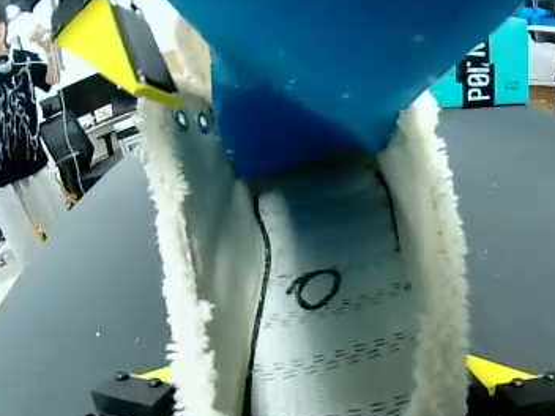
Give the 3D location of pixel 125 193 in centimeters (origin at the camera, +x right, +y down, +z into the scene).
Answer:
(-18.4, -2.1, 37.0)

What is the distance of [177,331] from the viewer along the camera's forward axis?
0.256 feet

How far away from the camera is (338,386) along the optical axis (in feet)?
0.268

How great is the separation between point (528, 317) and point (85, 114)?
10.592ft

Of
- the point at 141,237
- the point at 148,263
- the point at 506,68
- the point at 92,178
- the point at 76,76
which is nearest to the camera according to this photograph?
the point at 148,263

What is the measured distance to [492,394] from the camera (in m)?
0.059

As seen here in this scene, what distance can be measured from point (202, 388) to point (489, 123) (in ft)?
1.338

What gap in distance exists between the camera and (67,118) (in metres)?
2.186

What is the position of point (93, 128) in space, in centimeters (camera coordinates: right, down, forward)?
(-159.0, -69.5, 247.0)

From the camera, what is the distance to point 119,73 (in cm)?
7.3

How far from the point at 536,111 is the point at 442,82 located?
16.7 centimetres

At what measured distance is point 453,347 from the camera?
6.0cm

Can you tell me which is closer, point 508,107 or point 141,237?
point 141,237

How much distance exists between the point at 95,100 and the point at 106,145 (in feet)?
1.913

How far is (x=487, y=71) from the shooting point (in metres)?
0.379

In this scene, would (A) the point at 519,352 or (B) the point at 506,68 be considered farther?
(B) the point at 506,68

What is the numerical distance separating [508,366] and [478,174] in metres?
0.175

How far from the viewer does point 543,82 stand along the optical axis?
1365 millimetres

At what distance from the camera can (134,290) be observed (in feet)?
0.604

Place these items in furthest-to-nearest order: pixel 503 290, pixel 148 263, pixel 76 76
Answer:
pixel 76 76, pixel 148 263, pixel 503 290

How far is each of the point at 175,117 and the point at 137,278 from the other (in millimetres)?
133

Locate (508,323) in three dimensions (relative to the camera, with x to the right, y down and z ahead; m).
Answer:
(0.089, 0.045, 0.101)

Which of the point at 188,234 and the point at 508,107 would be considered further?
the point at 508,107
